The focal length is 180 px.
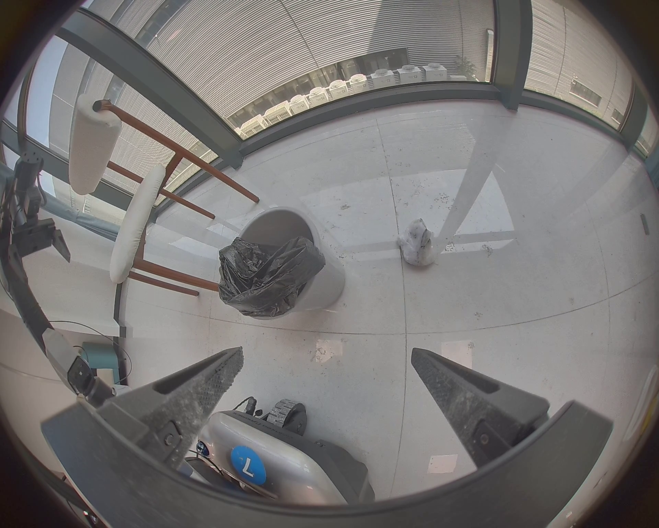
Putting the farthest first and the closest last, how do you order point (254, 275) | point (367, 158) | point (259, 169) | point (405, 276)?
point (259, 169) → point (367, 158) → point (405, 276) → point (254, 275)

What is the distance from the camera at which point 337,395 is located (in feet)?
1.408

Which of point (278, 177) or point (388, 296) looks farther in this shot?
point (278, 177)

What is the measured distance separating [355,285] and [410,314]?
167 mm

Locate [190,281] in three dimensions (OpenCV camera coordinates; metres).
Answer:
(-0.408, 0.049, 0.438)

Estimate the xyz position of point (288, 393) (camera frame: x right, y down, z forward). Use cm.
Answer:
(-13.1, 40.8, 48.0)

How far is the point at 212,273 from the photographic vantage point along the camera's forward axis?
2.449 ft

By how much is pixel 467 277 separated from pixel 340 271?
0.339m

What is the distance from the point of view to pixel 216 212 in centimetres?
86.7

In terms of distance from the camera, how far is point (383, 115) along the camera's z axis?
1.968ft

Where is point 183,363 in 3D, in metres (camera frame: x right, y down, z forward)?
(-0.787, 0.534, 0.712)

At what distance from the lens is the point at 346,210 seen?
55.9 cm

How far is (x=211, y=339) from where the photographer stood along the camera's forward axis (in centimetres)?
66.0

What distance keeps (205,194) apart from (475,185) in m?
1.437

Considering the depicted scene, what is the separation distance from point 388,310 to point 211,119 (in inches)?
44.84

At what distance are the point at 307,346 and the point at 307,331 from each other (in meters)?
0.044

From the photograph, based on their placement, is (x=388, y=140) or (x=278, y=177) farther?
(x=278, y=177)

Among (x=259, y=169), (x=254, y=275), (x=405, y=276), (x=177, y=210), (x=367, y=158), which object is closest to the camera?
(x=254, y=275)

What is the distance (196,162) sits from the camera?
46.0 centimetres

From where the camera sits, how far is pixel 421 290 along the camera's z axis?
16.67 inches

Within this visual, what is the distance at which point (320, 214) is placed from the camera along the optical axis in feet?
1.936

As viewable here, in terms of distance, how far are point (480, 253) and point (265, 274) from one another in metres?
0.526

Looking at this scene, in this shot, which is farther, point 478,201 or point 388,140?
point 388,140
